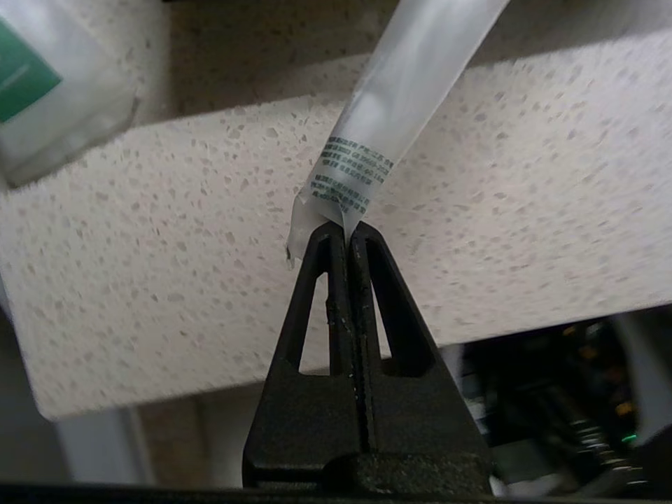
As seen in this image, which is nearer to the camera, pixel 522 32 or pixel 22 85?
pixel 22 85

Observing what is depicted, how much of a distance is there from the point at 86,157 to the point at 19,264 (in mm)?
57

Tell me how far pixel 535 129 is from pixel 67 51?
0.630ft

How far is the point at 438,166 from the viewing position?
201mm

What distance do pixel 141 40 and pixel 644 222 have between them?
0.231 m

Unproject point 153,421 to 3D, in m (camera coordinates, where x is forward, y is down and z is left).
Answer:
(0.480, 0.185, 0.199)

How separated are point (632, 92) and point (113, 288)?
241 millimetres

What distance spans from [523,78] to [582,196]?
0.188 feet

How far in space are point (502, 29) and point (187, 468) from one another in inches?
19.88

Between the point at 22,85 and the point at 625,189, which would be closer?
the point at 22,85

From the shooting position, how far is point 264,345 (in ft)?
0.681

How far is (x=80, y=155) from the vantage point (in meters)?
0.190

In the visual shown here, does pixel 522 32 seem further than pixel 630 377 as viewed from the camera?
No

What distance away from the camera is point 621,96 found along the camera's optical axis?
0.201 metres

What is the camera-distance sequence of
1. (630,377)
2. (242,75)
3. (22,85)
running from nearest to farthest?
1. (22,85)
2. (242,75)
3. (630,377)

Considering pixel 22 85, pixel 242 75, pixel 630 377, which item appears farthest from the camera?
pixel 630 377

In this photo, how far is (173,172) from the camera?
19.4cm

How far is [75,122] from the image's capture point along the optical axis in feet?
0.587

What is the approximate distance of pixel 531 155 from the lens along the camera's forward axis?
202 millimetres

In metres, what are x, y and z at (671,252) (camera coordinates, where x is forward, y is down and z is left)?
(0.211, 0.000, -0.149)

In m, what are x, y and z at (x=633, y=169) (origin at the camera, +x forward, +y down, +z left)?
(0.205, -0.036, -0.128)

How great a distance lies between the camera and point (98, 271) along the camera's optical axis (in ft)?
0.646

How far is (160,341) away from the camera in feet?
0.665
